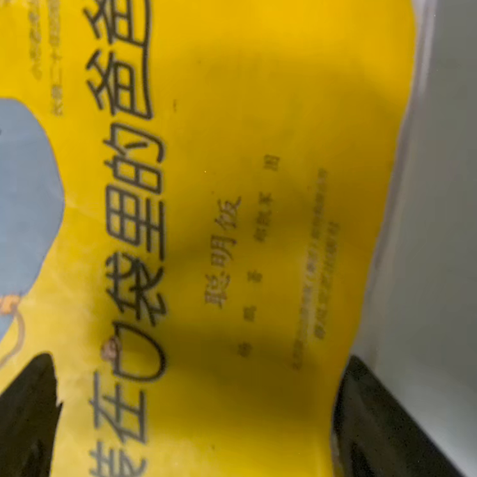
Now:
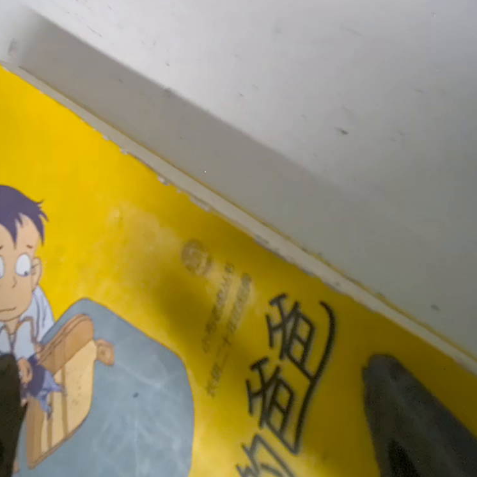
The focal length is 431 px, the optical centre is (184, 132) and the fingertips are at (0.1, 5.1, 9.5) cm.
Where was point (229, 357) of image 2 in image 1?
[64, 70]
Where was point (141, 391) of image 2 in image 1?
out of view
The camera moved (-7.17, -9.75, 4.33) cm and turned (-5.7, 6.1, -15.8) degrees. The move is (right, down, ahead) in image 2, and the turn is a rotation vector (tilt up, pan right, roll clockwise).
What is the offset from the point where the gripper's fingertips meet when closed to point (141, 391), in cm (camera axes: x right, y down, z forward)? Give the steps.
Match in image 1: out of view, so can't triangulate
Estimated depth: about 11.8 cm
Right of the camera: about -1.2 cm
Down from the camera: about 6.6 cm
Offset = (right, down, depth) - fingertips = (-1.2, 6.6, 11.8) - (0.1, 5.1, 9.5) = (-1.3, 1.5, 2.3) cm
Between the fingers? no
